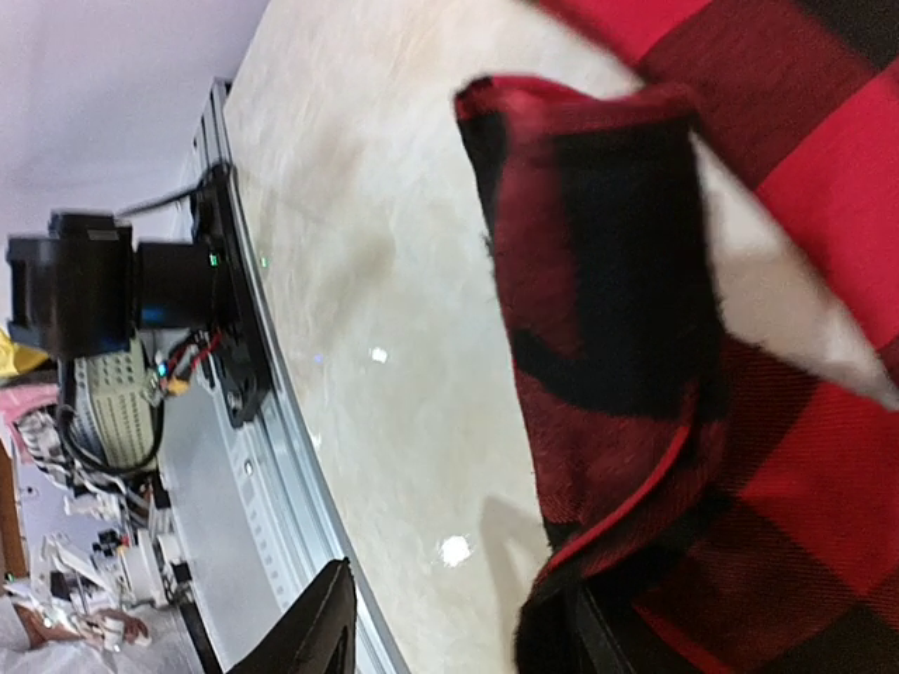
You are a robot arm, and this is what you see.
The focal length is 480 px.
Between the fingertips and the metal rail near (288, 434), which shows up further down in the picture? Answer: the fingertips
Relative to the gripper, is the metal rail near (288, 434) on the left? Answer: yes
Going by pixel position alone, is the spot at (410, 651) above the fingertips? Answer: no
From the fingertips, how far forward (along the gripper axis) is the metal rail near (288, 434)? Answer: 14.1 centimeters
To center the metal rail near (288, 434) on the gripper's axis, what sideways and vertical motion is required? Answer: left by 9.0 centimeters, down by 6.6 centimeters
